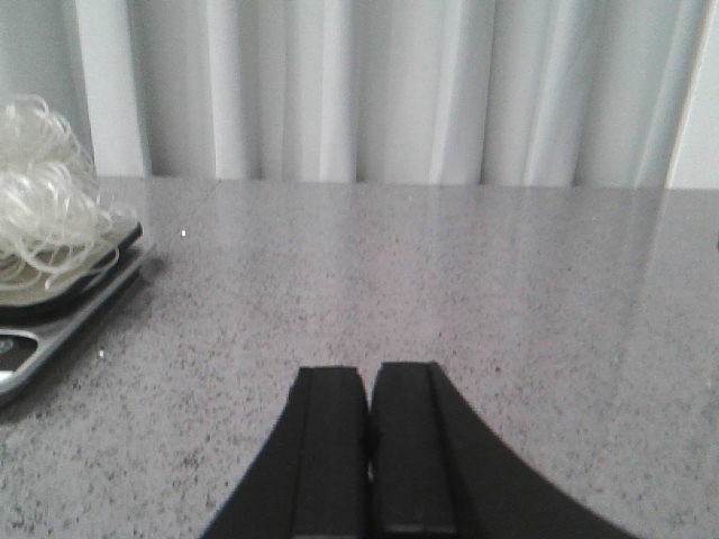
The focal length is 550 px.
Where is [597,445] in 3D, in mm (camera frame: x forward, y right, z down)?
(258, 112, 87)

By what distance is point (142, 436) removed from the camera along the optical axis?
25.4cm

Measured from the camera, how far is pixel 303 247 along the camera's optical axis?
0.482 meters

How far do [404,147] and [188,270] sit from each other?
1.241 ft

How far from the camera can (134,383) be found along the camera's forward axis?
0.291 meters

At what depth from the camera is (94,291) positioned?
33.7 cm

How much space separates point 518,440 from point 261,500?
21.6cm

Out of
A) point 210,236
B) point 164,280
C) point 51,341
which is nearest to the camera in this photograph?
point 51,341

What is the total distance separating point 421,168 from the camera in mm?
723

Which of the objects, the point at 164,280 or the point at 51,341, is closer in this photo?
the point at 51,341

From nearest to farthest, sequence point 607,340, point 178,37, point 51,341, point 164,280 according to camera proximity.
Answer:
point 51,341 → point 607,340 → point 164,280 → point 178,37

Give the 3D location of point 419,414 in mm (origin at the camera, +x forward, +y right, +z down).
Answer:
(92, 11, 26)

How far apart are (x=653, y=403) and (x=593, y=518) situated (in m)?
0.263

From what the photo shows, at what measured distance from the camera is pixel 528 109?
2.284 feet

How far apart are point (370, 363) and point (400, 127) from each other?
455 millimetres

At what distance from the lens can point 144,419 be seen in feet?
0.870

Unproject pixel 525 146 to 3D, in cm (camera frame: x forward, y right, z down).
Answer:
(71.3, 21.7, -14.1)

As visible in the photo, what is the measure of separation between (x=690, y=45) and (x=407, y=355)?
0.585 m

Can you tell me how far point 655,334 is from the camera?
0.358 meters

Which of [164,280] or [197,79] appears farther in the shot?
[197,79]

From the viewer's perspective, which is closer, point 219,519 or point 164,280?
point 219,519

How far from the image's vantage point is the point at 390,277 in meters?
0.427

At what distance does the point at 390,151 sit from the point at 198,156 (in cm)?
24.7
